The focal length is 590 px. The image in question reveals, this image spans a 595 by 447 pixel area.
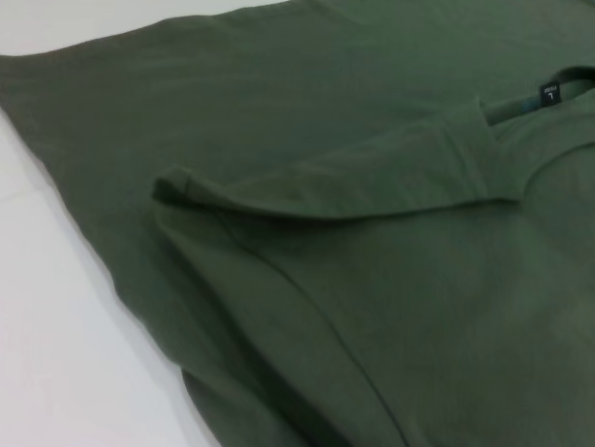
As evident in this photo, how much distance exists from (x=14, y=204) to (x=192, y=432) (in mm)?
160

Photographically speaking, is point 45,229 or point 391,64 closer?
point 45,229

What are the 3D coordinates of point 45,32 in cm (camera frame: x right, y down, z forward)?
(-18.6, -14.1, 43.9)

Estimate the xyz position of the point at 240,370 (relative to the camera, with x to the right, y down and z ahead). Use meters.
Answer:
(-0.023, 0.060, 0.240)

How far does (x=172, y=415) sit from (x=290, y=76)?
0.264 meters

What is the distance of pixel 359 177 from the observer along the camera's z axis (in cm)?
33.6

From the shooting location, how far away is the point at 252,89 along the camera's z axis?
0.401m

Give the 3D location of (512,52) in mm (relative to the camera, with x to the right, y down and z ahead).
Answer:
(167, -133, 466)

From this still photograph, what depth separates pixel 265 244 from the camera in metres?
0.294

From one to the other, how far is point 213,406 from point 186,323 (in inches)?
1.60

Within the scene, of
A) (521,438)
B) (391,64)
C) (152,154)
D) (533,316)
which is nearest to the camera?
(521,438)

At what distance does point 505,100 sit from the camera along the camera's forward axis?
1.347 feet

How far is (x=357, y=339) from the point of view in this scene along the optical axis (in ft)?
0.835

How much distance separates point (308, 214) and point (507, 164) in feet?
0.430

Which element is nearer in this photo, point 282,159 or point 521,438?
point 521,438

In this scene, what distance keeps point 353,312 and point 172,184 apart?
120 mm

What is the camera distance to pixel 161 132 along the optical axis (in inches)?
14.10

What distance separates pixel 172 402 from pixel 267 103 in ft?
0.726

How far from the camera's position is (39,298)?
26.2 cm

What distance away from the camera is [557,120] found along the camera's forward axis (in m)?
0.393

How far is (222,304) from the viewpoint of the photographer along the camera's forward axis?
262mm

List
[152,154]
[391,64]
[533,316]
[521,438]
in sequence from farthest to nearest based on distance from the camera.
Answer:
[391,64]
[152,154]
[533,316]
[521,438]

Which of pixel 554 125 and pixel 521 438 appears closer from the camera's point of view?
pixel 521 438
